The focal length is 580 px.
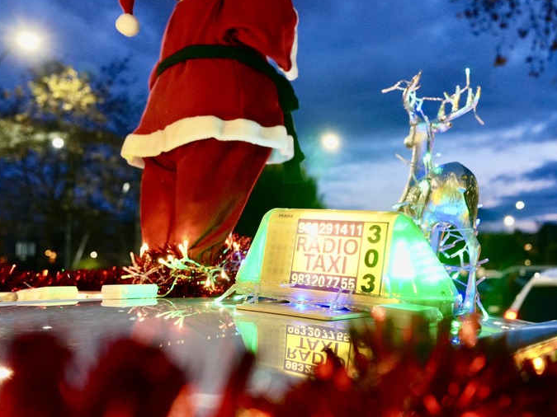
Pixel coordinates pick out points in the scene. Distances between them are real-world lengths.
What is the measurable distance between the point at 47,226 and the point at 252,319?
69.4 ft

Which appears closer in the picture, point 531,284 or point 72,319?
point 72,319

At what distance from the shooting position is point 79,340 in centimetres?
139

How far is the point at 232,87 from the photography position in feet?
9.52

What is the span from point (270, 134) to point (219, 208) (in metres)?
0.46

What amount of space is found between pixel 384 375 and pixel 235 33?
98.9 inches

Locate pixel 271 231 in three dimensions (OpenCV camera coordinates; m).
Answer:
(-0.02, 0.09, 2.22)

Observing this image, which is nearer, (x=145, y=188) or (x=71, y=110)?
(x=145, y=188)

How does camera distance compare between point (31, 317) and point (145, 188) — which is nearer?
point (31, 317)

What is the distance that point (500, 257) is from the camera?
24109 millimetres

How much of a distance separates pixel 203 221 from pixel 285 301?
33.9 inches

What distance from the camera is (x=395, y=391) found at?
763mm

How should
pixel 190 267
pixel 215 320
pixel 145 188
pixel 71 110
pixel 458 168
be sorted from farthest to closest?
pixel 71 110 > pixel 145 188 > pixel 190 267 > pixel 458 168 > pixel 215 320

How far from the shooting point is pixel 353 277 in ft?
6.11

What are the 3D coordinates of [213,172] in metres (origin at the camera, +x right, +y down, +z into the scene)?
(-0.31, -0.17, 2.85)

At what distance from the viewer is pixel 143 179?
10.2 feet

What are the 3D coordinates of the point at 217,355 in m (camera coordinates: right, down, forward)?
(-0.12, 0.31, 1.22)

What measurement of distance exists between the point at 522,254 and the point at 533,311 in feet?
103

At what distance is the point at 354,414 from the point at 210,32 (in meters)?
2.59

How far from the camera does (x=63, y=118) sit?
20849 mm

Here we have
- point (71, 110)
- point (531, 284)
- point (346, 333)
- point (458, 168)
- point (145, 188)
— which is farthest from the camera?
point (71, 110)

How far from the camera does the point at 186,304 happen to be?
218 cm

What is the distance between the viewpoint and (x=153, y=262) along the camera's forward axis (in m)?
2.63
